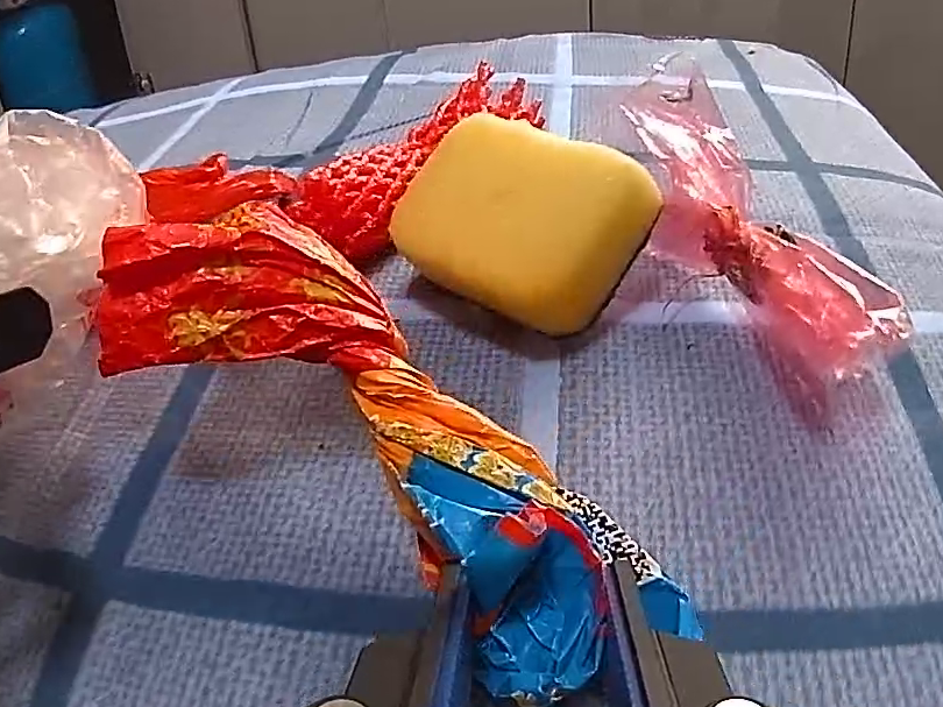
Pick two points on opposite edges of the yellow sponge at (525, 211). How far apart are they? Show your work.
Actual span ≈ 5.0 cm
Edge pixels: (482, 304), (561, 138)
Span in the image = sqrt((561 - 482)^2 + (304 - 138)^2) = 184 px
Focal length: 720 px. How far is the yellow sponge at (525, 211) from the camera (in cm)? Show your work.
Distance from the camera = focal length * actual span / span in the image = 720 * 5.0 / 184 = 19.6 cm
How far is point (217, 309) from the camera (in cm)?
14.2
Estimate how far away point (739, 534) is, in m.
0.15
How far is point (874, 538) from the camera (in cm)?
14.8
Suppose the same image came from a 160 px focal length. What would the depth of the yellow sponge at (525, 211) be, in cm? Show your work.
Distance from the camera = focal length * actual span / span in the image = 160 * 5.0 / 184 = 4.3 cm
